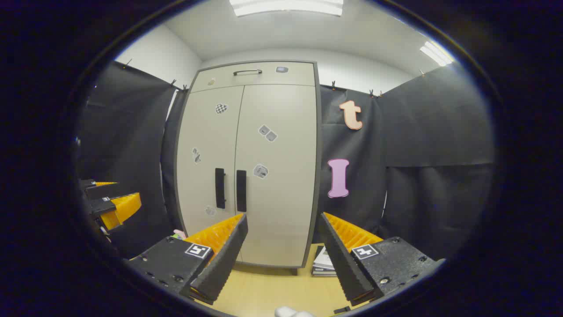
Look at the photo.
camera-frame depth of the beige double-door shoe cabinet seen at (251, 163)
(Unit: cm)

41.2

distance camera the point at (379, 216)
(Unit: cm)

90.1

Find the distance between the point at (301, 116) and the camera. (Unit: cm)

40.6

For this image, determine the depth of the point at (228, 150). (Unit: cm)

41.9

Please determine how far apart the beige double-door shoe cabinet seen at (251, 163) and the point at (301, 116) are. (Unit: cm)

22.1

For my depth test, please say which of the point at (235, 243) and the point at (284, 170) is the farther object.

point at (284, 170)

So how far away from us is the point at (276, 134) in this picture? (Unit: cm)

40.8

